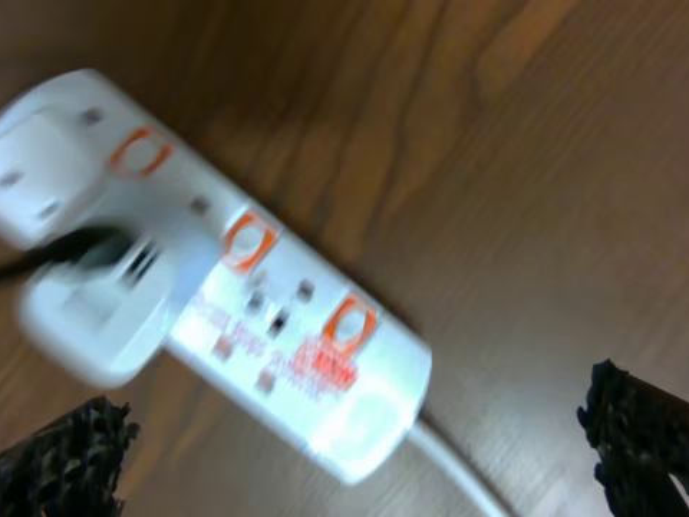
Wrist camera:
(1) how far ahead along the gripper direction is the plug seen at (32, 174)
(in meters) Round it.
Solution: 0.10 meters
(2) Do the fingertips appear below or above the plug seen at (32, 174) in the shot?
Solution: below
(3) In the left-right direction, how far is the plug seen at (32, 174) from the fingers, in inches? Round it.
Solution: 5 inches left
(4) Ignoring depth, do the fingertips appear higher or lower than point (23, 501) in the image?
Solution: higher
